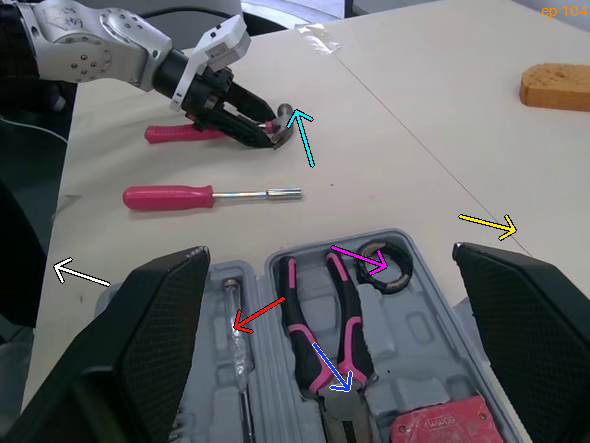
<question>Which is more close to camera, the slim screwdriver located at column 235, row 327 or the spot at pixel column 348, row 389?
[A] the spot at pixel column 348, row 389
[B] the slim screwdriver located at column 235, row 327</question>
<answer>[A] the spot at pixel column 348, row 389</answer>
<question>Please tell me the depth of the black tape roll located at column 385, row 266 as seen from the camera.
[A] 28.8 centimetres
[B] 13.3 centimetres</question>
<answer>[A] 28.8 centimetres</answer>
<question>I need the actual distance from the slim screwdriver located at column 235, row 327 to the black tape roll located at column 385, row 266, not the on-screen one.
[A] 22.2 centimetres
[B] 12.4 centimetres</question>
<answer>[B] 12.4 centimetres</answer>
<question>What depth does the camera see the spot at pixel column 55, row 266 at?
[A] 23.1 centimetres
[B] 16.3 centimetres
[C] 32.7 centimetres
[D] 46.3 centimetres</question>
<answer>[C] 32.7 centimetres</answer>
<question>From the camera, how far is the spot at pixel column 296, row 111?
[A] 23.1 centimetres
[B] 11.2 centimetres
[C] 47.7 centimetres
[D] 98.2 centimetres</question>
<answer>[C] 47.7 centimetres</answer>
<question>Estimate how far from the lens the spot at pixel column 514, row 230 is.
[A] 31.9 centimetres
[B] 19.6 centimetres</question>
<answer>[A] 31.9 centimetres</answer>
